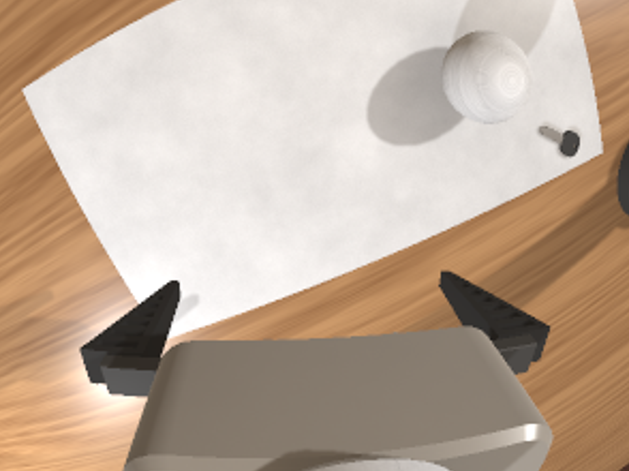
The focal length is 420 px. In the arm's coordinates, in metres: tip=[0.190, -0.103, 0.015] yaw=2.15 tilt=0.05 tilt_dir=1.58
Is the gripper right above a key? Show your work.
Key: at (563, 140)
Where the gripper would land: (290, 198)
Offset right in the picture ≈ 0.210 m
Offset up in the picture ≈ 0.040 m
Picture right, in the arm's axes = (cos(yaw), sin(yaw)) = (cos(2.15), sin(2.15)) = (-0.547, 0.837)
Picture up, in the arm's axes = (-sin(yaw), cos(yaw)) = (-0.837, -0.547)
Move = offset right · picture right + offset up · picture up = 0.210 · (-0.547, 0.837) + 0.040 · (-0.837, -0.547) = (-0.148, 0.154) m
New position = tip + move = (0.190, -0.103) + (-0.148, 0.154) = (0.042, 0.051) m
Length of the move = √((-0.148)² + 0.154²) = 0.214 m
Lined up (within 0.02 m)? 0.214 ≥ 0.02, so no
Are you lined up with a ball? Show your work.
Ball: at (486, 78)
Where the gripper would land: (290, 198)
Offset right in the picture ≈ 0.104 m
Offset up in the picture ≈ 0.082 m
Picture right, in the arm's axes = (cos(yaw), sin(yaw)) = (cos(2.15), sin(2.15)) = (-0.547, 0.837)
Picture up, in the arm's axes = (-sin(yaw), cos(yaw)) = (-0.837, -0.547)
Move = offset right · picture right + offset up · picture up = 0.104 · (-0.547, 0.837) + 0.082 · (-0.837, -0.547) = (-0.126, 0.042) m
New position = tip + move = (0.190, -0.103) + (-0.126, 0.042) = (0.064, -0.061) m
Length of the move = √((-0.126)² + 0.042²) = 0.133 m
Lined up (within 0.02 m)? 0.133 ≥ 0.02, so no
